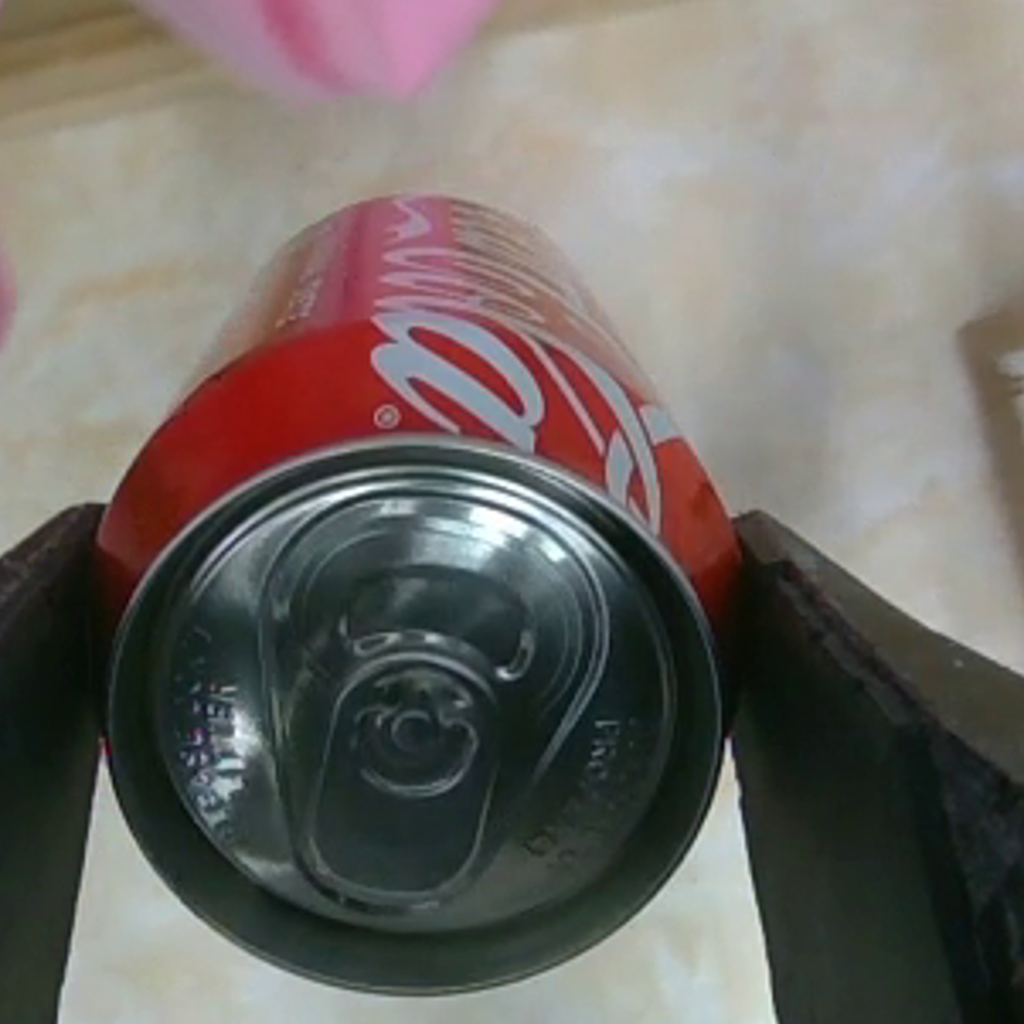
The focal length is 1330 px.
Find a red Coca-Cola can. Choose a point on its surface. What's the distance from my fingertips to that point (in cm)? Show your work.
Where the fingertips would meet: at (423, 547), depth ≈ 14.9 cm
Red Coca-Cola can: at (416, 546), depth ≈ 11.4 cm
Forward = object depth - fingertip depth = 11.4 - 14.9 = -3.5 cm
Right of the fingertips ≈ -0.1 cm
Down from the fingertips ≈ -0.5 cm
Total distance = sqrt(forward^2 + right^2 + down^2) = sqrt((-3.5)^2 + (-0.1)^2 + (-0.5)^2) = 3.5 cm
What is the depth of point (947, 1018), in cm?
8.1
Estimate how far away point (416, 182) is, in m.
0.444
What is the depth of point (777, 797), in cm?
11.9
